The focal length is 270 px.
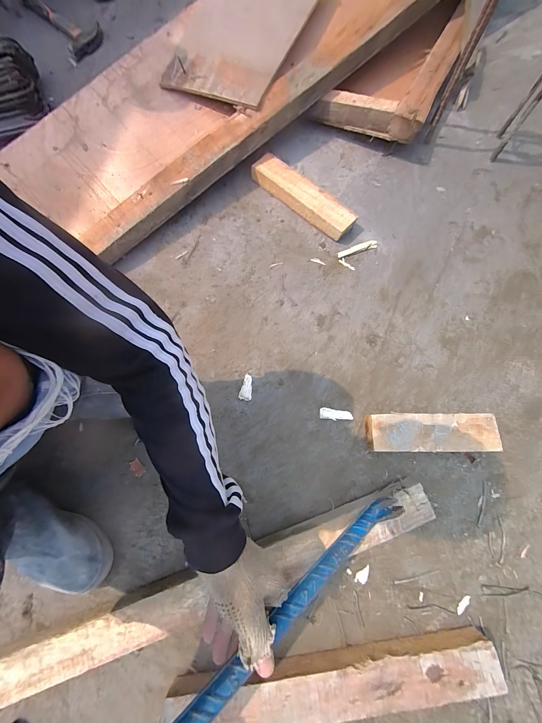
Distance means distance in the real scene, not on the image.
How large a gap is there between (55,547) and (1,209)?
19.46 inches

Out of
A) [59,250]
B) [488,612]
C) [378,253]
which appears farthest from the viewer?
[378,253]

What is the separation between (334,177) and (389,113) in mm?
159

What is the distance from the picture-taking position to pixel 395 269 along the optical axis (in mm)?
581

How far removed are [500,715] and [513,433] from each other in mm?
405

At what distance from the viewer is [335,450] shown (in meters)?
0.491

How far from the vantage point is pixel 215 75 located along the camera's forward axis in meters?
0.603

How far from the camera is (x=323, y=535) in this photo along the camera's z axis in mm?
412

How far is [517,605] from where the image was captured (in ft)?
1.399

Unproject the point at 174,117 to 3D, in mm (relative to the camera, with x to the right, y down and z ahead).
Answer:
(-223, -565, 631)

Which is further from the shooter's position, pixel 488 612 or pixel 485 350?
pixel 485 350

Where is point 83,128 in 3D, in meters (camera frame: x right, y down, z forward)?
(-0.434, -0.538, 0.632)

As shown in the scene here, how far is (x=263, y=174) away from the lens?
0.615 meters

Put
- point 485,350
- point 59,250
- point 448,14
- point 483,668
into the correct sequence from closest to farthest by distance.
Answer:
1. point 59,250
2. point 483,668
3. point 485,350
4. point 448,14

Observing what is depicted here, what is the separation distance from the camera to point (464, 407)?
503mm

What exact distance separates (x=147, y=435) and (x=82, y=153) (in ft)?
2.405

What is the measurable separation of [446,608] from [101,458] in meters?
0.626

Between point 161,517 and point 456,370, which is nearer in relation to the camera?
point 161,517

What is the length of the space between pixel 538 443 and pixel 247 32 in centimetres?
109.0

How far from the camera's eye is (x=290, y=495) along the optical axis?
476 mm

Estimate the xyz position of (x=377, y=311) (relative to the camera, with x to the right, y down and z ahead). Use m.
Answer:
(0.219, -0.102, 0.561)

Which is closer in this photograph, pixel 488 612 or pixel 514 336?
pixel 488 612

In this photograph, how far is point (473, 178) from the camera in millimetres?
637
